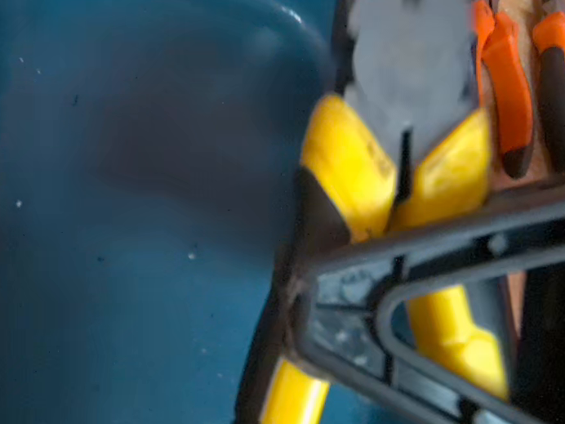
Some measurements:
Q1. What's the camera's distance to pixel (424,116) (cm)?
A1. 9.6

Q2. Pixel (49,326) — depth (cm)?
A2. 16.0

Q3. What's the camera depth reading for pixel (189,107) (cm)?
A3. 20.8

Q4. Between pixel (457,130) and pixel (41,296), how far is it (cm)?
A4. 12.7

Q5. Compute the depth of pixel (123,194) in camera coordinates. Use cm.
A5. 18.5

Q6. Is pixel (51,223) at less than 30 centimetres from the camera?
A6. yes

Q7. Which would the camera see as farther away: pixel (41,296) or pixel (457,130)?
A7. pixel (41,296)

